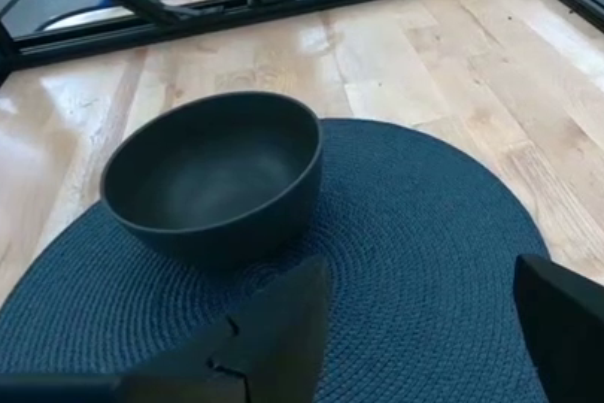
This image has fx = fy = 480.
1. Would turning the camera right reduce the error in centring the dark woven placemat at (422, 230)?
Yes
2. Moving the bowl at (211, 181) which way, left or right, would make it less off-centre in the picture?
Right
